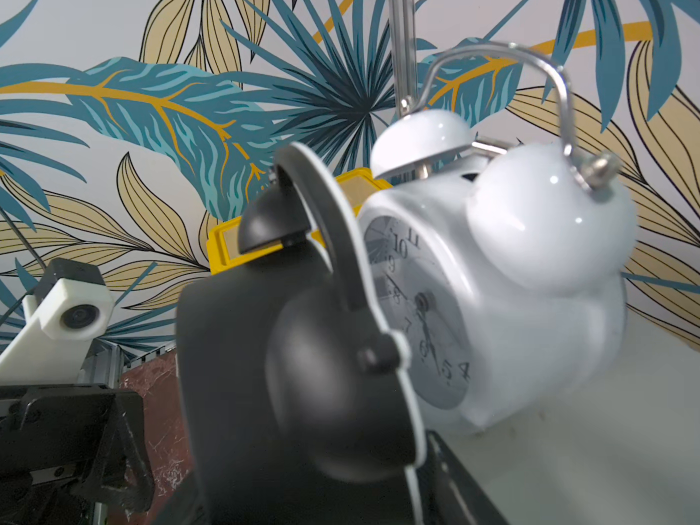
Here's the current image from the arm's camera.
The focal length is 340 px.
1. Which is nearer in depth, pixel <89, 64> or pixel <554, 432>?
It's pixel <554, 432>.
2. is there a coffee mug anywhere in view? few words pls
No, no mug visible.
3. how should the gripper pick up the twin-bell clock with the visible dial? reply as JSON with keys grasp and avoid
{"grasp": "close gently around the sides of the body", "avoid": "pressing on the dial or pulling on the bells"}
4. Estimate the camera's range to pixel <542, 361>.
Close to 9.0 cm.
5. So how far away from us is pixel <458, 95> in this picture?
Its depth is about 60.1 cm.
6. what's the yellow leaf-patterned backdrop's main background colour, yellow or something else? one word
White
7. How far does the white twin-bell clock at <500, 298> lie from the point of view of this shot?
About 8.3 cm.
